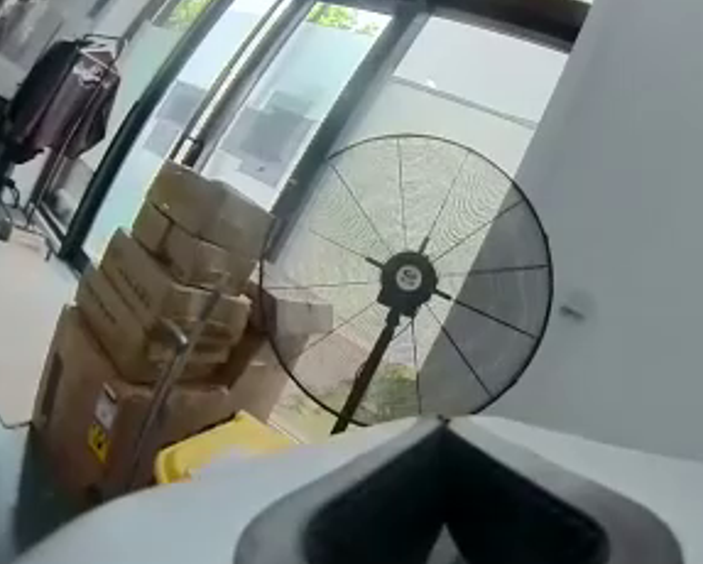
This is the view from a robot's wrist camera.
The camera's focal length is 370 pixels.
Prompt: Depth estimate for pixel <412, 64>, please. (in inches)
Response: 72.8 in.

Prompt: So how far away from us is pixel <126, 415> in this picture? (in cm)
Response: 92.4 cm.

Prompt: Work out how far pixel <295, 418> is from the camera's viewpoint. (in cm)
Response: 179.4 cm.

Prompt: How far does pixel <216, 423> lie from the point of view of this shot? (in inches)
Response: 48.8 in.

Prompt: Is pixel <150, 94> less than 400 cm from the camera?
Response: Yes.

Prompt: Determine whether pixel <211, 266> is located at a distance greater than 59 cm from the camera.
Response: Yes.

